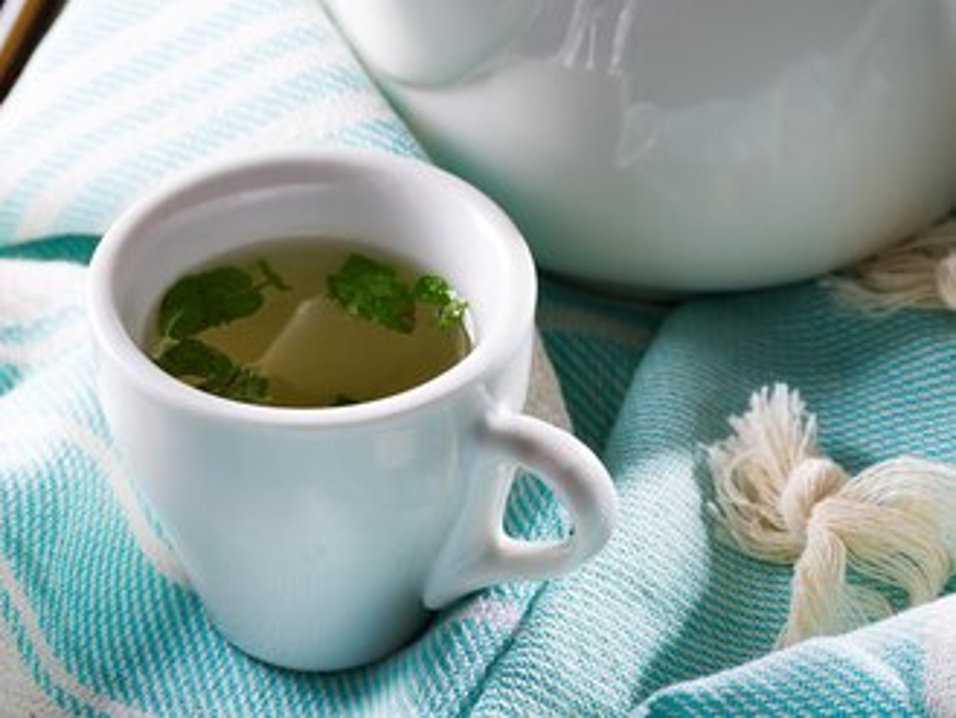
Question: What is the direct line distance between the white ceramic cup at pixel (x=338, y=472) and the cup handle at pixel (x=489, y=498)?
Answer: 3.0 centimetres or so.

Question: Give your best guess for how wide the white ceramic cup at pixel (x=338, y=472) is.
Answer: 6.5 centimetres wide.

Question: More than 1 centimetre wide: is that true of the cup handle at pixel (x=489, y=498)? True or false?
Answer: true

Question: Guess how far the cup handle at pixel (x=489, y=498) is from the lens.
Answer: The camera is 61.3 centimetres from the cup handle at pixel (x=489, y=498).

